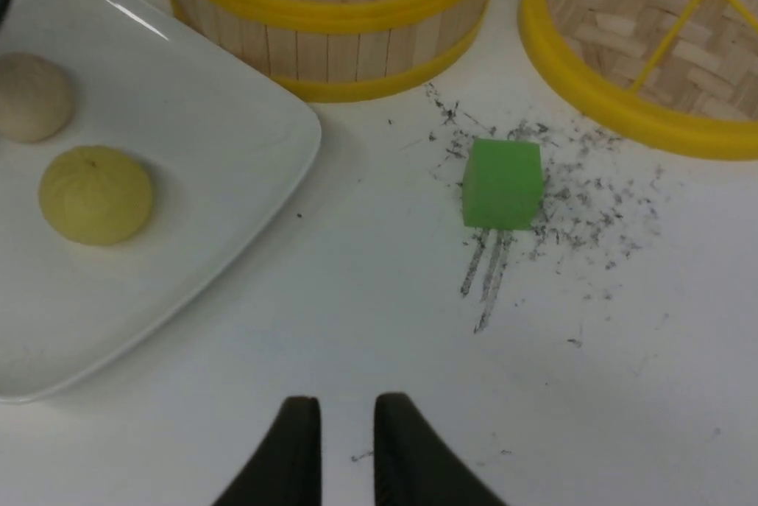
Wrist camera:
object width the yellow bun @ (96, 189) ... 56 millimetres.
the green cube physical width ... 42 millimetres.
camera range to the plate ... 343 millimetres.
